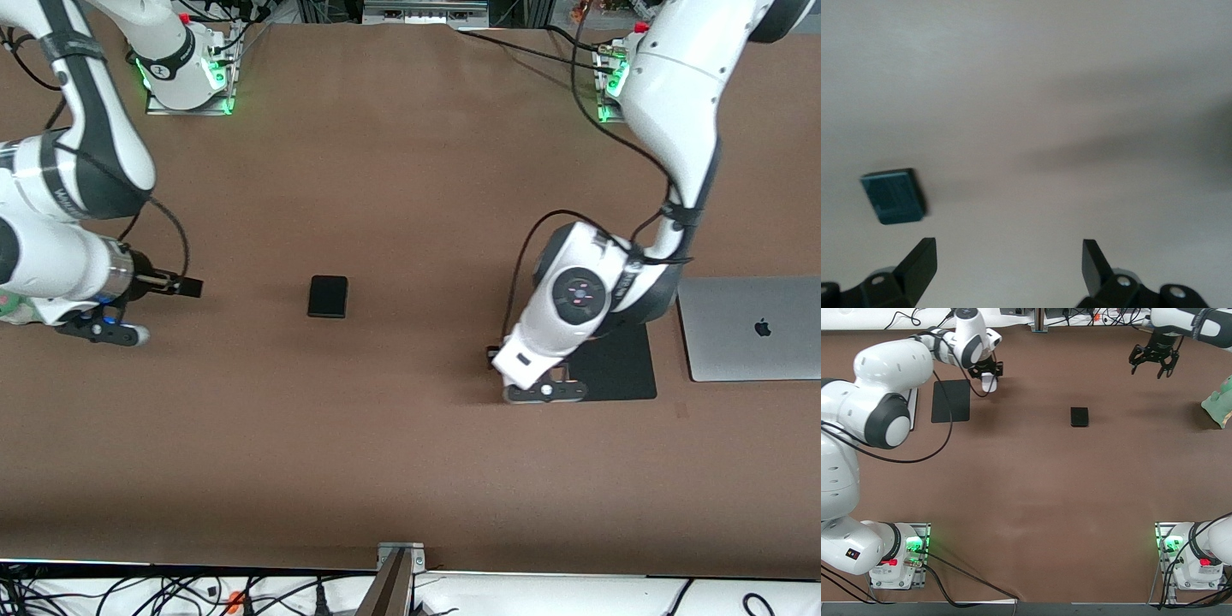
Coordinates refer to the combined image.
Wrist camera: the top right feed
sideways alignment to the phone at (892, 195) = 18.6 centimetres left
